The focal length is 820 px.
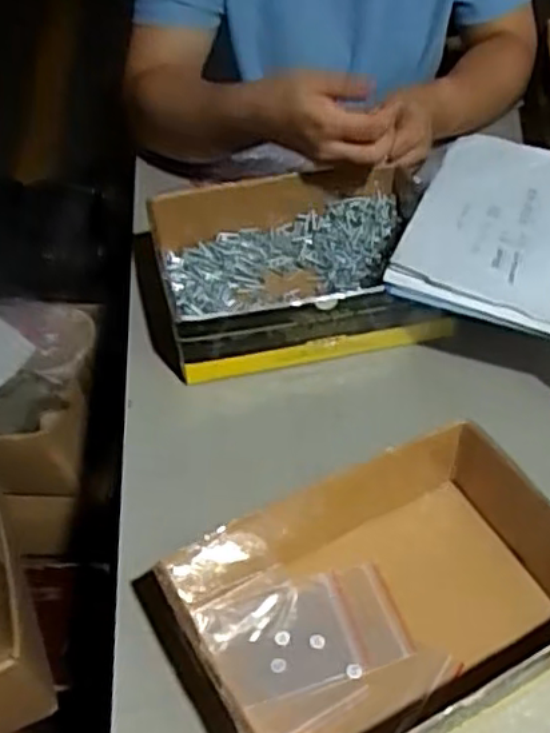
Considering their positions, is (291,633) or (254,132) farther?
(254,132)

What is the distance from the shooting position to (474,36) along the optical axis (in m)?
0.985

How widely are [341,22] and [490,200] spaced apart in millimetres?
383

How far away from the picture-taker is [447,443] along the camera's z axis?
1.877 feet

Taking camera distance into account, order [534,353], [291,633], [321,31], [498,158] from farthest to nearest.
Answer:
[321,31] > [498,158] > [534,353] > [291,633]

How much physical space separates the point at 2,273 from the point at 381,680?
991 millimetres

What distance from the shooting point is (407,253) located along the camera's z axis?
681 millimetres

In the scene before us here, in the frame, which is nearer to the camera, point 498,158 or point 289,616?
point 289,616

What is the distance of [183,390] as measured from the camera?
710 millimetres

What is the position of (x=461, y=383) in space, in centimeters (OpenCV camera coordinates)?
(16.2, 1.5, 70.7)

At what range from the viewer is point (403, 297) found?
0.677 metres

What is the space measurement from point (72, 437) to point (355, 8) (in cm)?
59.9

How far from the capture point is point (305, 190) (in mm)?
806

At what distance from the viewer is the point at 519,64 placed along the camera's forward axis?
0.943 meters

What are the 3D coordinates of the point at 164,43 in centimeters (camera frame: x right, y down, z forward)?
(-11.0, -32.6, 90.5)

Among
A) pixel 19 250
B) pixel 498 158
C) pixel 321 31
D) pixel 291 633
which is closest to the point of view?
pixel 291 633

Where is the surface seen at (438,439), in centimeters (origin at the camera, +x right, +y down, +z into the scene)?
(11.6, 5.2, 57.1)

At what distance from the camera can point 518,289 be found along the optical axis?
66.1cm

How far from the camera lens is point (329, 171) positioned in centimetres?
79.4

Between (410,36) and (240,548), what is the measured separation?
71.3cm

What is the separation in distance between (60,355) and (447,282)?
0.564 meters

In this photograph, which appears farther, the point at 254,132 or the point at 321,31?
the point at 321,31

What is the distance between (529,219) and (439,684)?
0.411 meters
